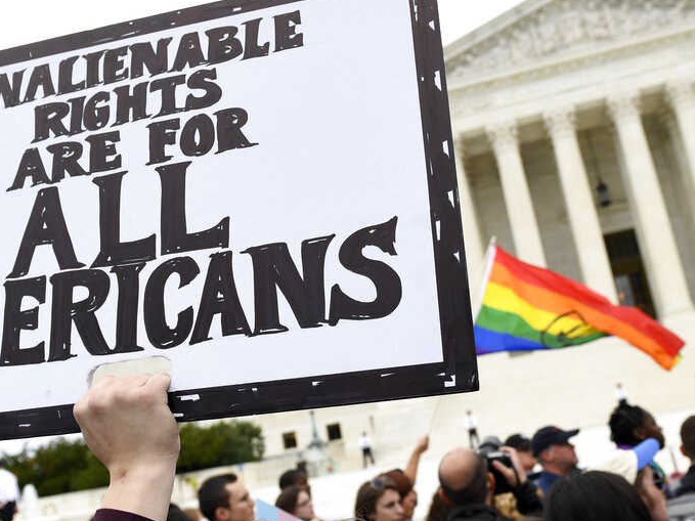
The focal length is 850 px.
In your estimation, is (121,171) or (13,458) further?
(13,458)

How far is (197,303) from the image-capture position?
220 cm

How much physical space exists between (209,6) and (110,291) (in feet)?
3.10

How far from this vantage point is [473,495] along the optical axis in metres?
4.74

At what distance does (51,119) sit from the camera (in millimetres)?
2594

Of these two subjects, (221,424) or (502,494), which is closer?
(502,494)

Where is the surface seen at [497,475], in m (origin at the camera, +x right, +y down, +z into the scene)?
(0.94, 1.34, 5.39)

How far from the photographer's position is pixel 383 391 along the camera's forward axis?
2028 mm

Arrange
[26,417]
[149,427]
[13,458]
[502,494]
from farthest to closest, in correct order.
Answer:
1. [13,458]
2. [502,494]
3. [26,417]
4. [149,427]

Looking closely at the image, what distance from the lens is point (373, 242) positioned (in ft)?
7.18

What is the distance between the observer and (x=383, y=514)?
4.55 metres

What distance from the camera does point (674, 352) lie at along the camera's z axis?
11270 mm

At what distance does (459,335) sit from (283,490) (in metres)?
4.35

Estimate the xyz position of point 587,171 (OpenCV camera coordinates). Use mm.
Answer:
(12030, -4483, 43423)

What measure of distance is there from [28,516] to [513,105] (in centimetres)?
2650

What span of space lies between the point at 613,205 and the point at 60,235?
140ft

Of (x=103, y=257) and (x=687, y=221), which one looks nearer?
(x=103, y=257)

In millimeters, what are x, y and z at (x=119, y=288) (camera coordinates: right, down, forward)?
(-616, 75, 2276)

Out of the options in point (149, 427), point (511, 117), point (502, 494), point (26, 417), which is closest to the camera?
point (149, 427)

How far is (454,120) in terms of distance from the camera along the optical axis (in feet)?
131

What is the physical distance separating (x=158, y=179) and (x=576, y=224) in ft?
120

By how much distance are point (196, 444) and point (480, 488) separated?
29.4 meters

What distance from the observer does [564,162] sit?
125ft
